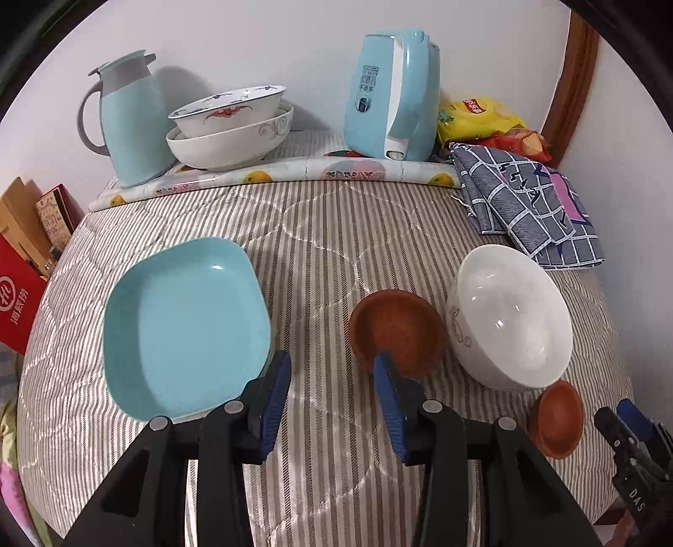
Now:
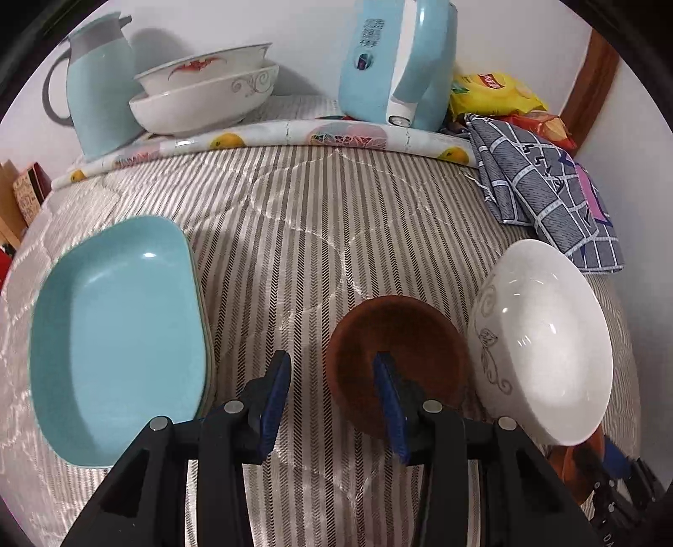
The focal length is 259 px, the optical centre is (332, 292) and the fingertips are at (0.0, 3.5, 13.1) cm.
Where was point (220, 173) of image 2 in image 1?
[255, 204]
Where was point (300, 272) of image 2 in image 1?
[325, 278]
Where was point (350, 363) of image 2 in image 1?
[364, 338]
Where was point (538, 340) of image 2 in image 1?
[506, 321]
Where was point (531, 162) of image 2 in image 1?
[503, 181]
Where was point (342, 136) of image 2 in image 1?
[349, 172]
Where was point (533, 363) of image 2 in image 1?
[503, 337]
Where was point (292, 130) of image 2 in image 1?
[310, 168]
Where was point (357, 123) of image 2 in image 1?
[361, 160]
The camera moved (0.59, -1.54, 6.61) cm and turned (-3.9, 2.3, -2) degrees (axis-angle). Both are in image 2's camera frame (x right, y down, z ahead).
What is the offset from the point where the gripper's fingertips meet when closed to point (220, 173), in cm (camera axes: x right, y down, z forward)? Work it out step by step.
Match in image 1: (255, 204)
Lens distortion: too large to triangulate
Estimated depth ≈ 21.1 cm
Right of the camera ≈ -10.6 cm
Down from the camera ≈ -11.3 cm
Offset = (right, down, depth) − fingertips = (-10.6, -11.3, 21.1) − (0.0, 3.5, 13.1) = (-10.6, -14.8, 8.0) cm
If I closed now, would that point be between the fingertips? no
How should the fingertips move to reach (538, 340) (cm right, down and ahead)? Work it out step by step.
Match in image 1: (506, 321)
Lens distortion: too large to triangulate
Estimated depth ≈ 13.6 cm
Right of the camera ≈ 14.4 cm
Down from the camera ≈ 3.4 cm
Offset = (right, down, depth) − fingertips = (14.4, 3.4, 13.6) − (0.0, 3.5, 13.1) = (14.4, -0.1, 0.5) cm
If I closed now, would that point be between the fingertips? no
